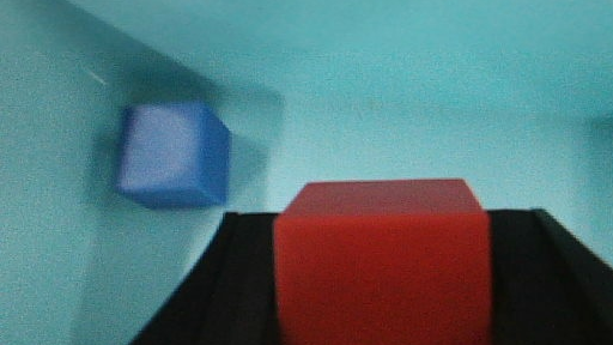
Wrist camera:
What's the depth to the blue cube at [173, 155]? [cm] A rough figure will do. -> Maybe 23 cm.
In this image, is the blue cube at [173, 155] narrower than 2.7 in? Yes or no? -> Yes
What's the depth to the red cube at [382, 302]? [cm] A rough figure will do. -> Roughly 9 cm from the viewpoint.
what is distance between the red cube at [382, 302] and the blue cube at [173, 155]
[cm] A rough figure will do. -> About 16 cm, straight-line.
